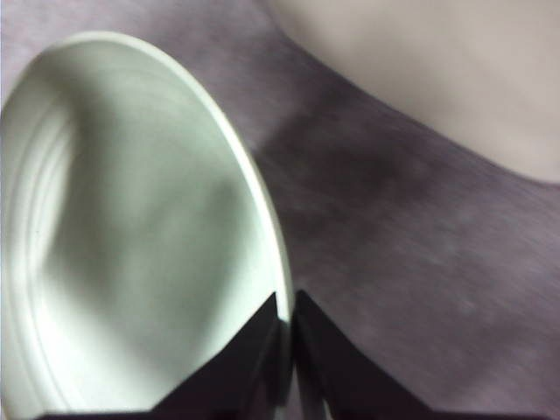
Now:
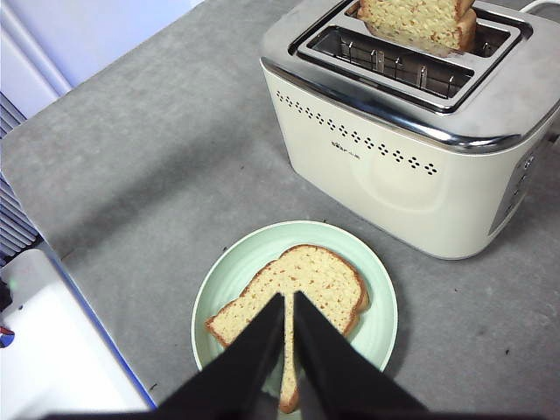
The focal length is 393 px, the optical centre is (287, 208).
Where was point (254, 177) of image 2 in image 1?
[228, 55]
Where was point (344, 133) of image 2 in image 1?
out of view
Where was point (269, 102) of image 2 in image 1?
out of view
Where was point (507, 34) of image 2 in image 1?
out of view
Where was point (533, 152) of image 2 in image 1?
out of view
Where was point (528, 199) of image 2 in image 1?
out of view
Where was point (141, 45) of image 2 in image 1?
out of view
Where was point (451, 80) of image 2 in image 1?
out of view
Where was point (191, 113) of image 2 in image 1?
out of view
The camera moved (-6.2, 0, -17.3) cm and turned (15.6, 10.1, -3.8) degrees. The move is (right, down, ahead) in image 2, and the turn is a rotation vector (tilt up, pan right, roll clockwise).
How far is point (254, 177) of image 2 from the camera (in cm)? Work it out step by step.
In image 1: (228, 55)
Lens distortion: small
Corrected for the turn = (228, 55) rotated by (-15.6, -10.1, 3.8) degrees = (167, 160)
Disparity in x = 167 - 254 = -87 px
Pixels from centre = 167 - 287 = -120 px
Depth = (focal length * move right - pixels from centre * move ahead) / disparity = (393 * (-6.2) - (-120) * (-17.3)) / (-87) = (-2436.6 - 2076) / (-87) = -4512.6 / (-87) = 51.9 cm
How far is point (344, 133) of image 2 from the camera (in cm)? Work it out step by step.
In image 1: out of view, so can't triangulate
Estimated depth ~ 33.6 cm
